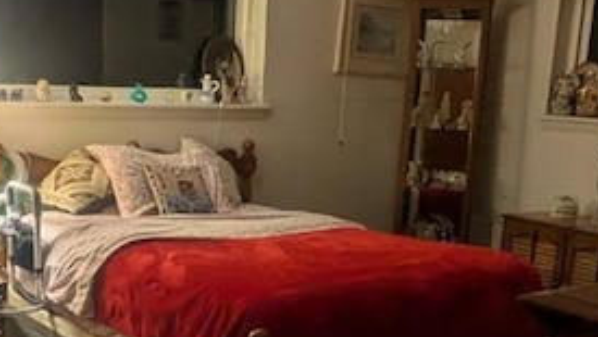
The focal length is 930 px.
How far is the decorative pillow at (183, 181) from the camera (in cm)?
414.8
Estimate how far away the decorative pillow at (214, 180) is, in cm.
432.0
